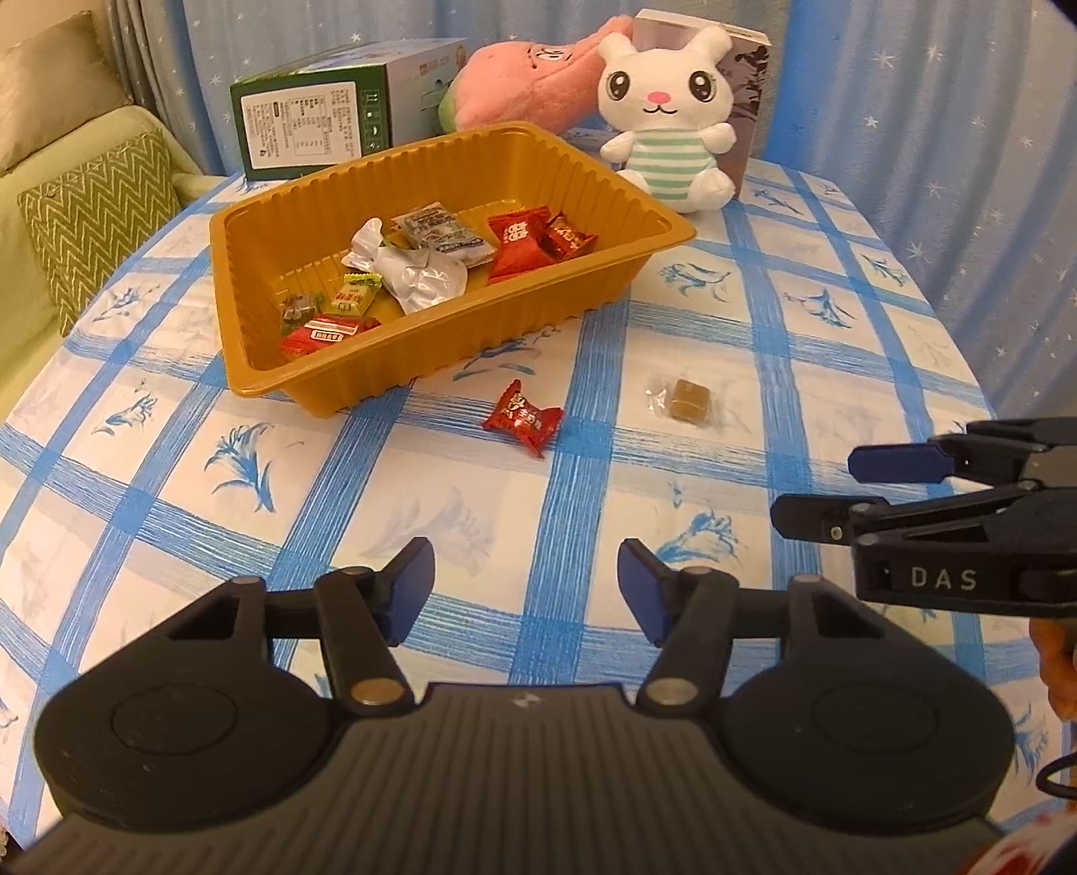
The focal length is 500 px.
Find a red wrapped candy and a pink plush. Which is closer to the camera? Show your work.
Red wrapped candy: pixel (524, 417), depth: about 24.9 cm
Pink plush: pixel (532, 74), depth: about 43.7 cm
Depths: 24.9 < 43.7
Closer: red wrapped candy
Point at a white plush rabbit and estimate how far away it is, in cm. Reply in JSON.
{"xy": [666, 114], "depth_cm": 35.9}
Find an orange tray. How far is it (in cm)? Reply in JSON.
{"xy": [676, 229], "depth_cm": 28.0}
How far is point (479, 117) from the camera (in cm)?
41.8
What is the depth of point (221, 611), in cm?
7.6
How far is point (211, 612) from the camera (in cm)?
7.4
